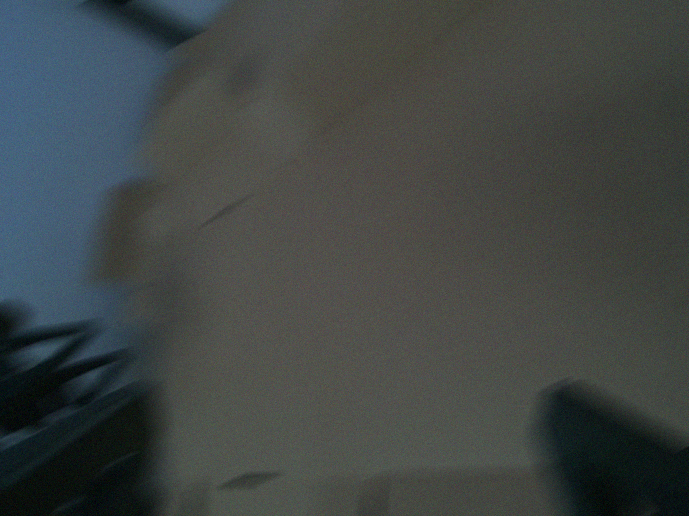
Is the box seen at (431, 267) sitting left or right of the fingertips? Right.
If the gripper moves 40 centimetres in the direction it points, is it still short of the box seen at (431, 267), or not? No.
